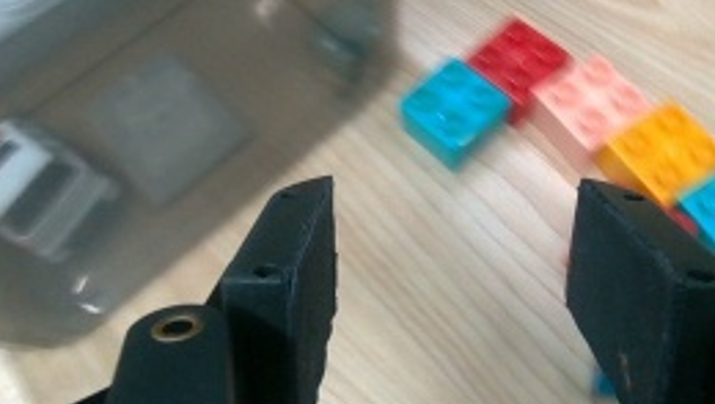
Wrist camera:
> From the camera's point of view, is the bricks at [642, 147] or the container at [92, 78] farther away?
It's the bricks.
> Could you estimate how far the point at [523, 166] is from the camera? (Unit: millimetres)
Around 234mm.
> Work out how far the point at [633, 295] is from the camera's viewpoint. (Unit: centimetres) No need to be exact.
Roughly 8cm from the viewpoint.
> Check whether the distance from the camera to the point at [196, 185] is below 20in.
yes
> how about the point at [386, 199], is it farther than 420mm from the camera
no
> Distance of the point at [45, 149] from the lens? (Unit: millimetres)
About 152mm.
